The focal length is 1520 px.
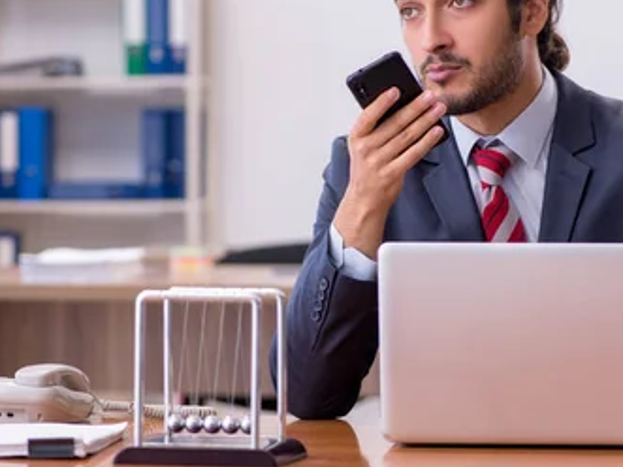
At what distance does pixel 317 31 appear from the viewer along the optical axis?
19.1ft

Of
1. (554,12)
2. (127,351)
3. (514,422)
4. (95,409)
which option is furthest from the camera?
(127,351)

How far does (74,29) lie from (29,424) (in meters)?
4.40

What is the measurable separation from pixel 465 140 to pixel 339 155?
0.18m

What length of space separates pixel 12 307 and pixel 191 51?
201cm

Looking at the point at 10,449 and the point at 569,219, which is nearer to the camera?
the point at 10,449

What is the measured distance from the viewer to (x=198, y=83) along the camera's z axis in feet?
18.3

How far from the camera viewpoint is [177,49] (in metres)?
5.61

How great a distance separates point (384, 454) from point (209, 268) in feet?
8.01

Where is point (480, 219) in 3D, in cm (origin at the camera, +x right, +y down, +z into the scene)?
(24, -2, 212)

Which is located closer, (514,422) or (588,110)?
(514,422)

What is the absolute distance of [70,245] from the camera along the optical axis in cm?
606

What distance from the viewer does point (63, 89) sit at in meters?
5.96

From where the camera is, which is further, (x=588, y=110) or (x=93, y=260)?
(x=93, y=260)

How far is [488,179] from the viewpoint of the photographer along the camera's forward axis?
2.16 meters

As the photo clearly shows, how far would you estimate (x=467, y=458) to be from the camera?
5.19ft

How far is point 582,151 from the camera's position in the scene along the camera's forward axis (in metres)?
2.13

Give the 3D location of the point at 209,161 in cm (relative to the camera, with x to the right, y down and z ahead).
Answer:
(-39, -28, 589)

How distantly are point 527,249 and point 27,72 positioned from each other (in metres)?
4.41

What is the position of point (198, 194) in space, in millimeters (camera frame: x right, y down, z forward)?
(-424, -146, 5733)

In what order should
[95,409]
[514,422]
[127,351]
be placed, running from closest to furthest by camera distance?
[514,422] < [95,409] < [127,351]

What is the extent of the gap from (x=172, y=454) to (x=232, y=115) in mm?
4389

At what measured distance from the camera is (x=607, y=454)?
1587mm
